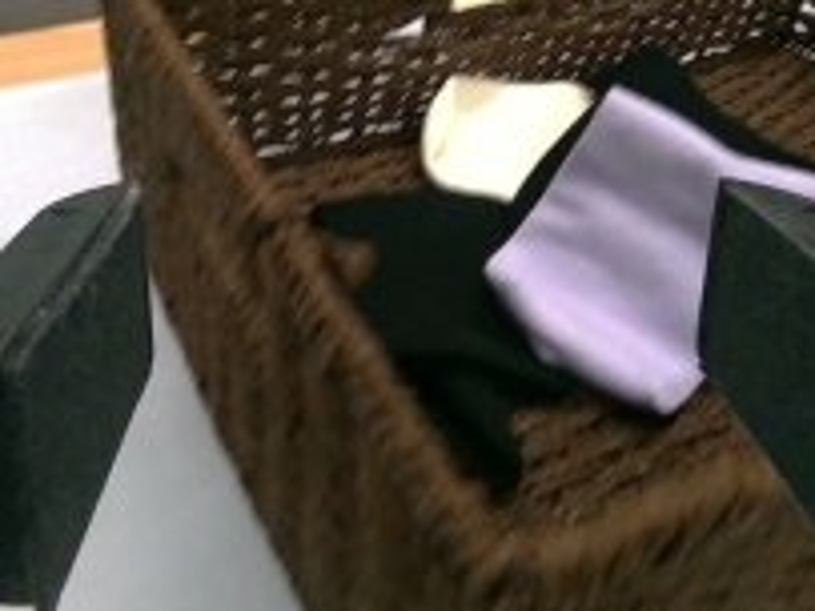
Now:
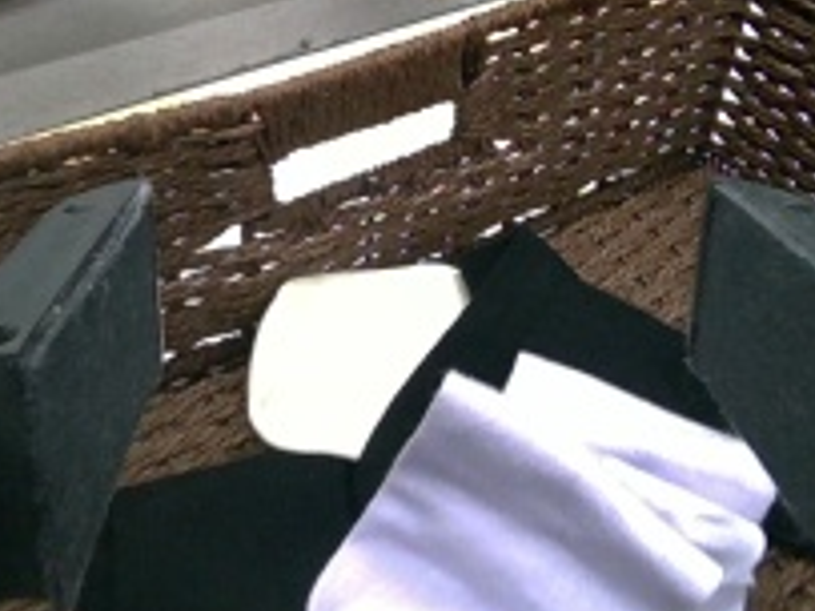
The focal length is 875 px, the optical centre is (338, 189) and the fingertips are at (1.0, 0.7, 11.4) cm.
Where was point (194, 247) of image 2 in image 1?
[388, 29]
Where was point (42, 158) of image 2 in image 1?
out of view
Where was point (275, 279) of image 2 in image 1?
[444, 71]
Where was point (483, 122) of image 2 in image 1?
out of view
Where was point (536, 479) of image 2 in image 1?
[676, 165]
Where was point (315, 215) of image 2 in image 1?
[479, 23]
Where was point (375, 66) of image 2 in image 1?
out of view
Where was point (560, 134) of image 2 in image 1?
out of view
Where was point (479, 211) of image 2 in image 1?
[604, 47]
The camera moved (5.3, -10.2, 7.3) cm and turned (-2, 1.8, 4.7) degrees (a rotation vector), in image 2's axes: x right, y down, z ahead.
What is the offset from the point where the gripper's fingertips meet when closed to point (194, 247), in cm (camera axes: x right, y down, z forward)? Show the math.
Match in image 1: (388, 29)
Lens distortion: small
Corrected for the turn = (388, 29) rotated by (2, -1.8, -4.7) degrees = (346, -5)
Shift in y = -5 - 247 = -252 px
Pixels from centre = -5 - 189 = -194 px
Depth = (focal length * move down - pixels from centre * move ahead) / shift = (875 * (-10.2) - (-194) * 7.3) / (-252) = (-8925 - (-1416.2)) / (-252) = -7508.8 / (-252) = 29.8 cm
Right of the camera = (x - centre x) * depth / focal length = (194 - 338) * 29.8 / 875 = -4.9 cm
Down from the camera = (y - centre y) * depth / focal length = (247 - 189) * 29.8 / 875 = 2.0 cm
Offset = (right, down, depth) - fingertips = (-4.9, 2.0, 29.8) - (1.0, 0.7, 11.4) = (-5.9, 1.3, 18.4) cm
If I closed now, would that point be between the fingertips? no
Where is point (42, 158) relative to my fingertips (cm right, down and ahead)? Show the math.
Match in image 1: out of view, so can't triangulate
Estimated depth ~ 25.3 cm
Right of the camera = (x - centre x) * depth / focal length = (42 - 338) * 25.3 / 875 = -8.6 cm
Down from the camera = (y - centre y) * depth / focal length = (158 - 189) * 25.3 / 875 = -0.9 cm
Offset = (right, down, depth) - fingertips = (-8.6, -0.9, 25.3) - (1.0, 0.7, 11.4) = (-9.6, -1.6, 13.9) cm
If I closed now, would that point be between the fingertips? no
